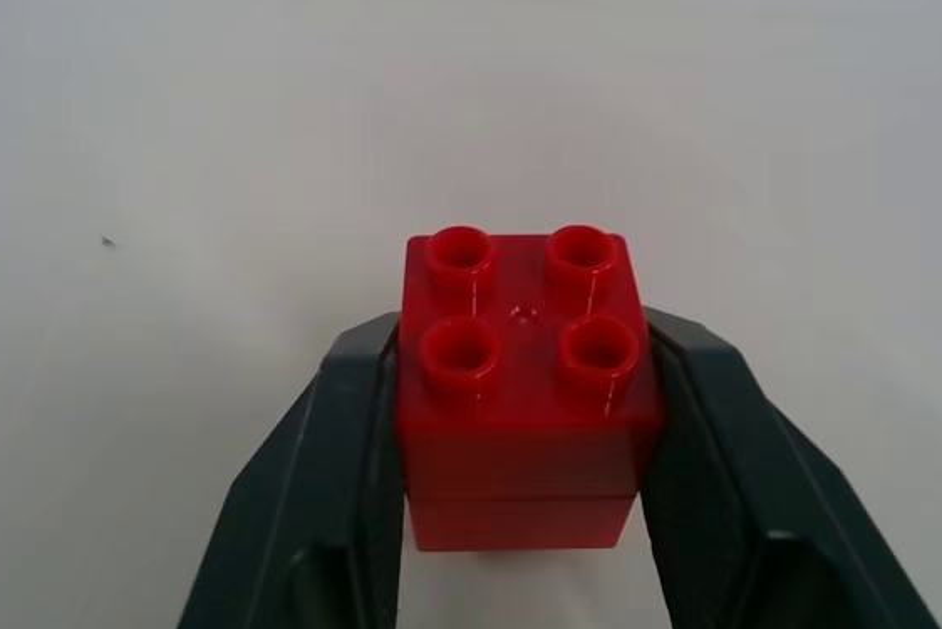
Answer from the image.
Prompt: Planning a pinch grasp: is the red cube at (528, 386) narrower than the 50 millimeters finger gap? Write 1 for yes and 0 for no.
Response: 1

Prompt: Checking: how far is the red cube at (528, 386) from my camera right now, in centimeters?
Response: 7.5

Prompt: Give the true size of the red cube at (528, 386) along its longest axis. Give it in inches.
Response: 1.7

